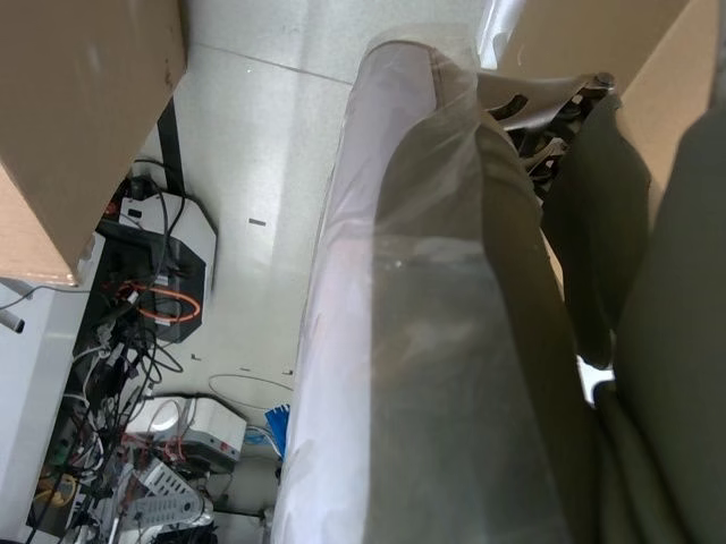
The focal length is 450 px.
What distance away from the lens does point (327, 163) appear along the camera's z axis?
2.874ft

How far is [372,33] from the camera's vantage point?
2.127ft

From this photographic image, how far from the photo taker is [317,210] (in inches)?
39.85
